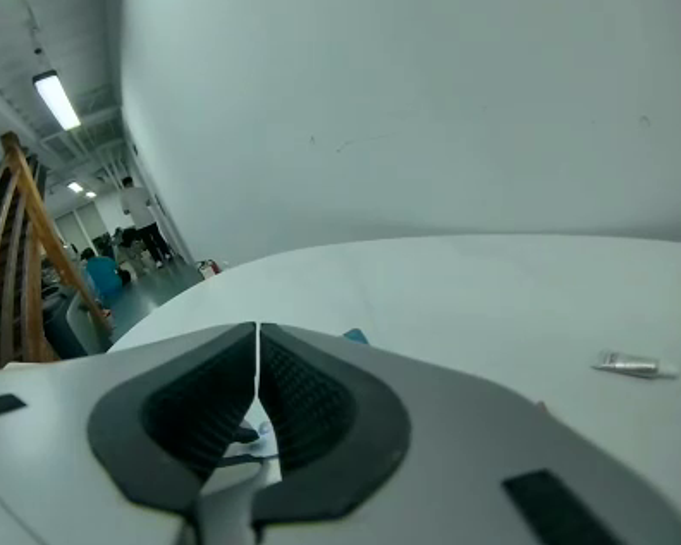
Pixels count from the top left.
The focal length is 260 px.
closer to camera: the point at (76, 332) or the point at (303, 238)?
point at (303, 238)

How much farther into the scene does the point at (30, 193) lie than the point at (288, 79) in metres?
0.737

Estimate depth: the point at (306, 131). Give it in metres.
0.476

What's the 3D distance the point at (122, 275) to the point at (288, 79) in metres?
4.141

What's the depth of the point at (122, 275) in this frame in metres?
3.094

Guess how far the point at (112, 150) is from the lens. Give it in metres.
2.356

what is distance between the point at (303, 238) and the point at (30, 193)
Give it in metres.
2.543

